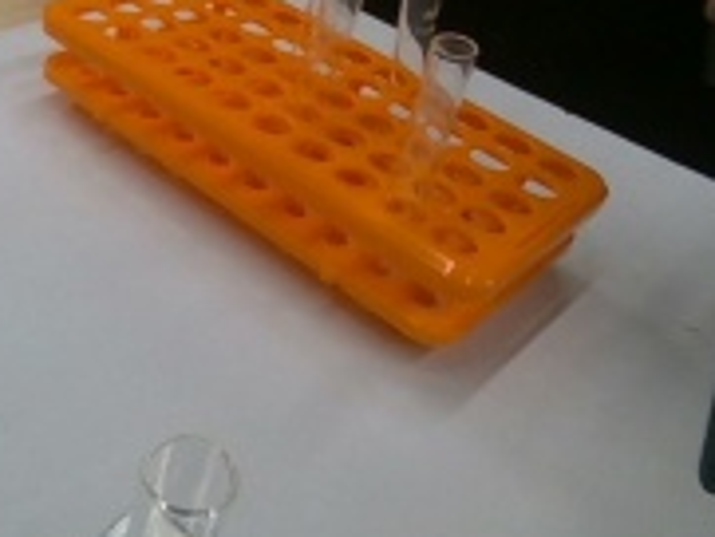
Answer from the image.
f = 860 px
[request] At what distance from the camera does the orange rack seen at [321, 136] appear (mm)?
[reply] 356mm
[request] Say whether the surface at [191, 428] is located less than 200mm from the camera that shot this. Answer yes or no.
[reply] No
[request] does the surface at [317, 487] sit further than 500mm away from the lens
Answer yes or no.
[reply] No
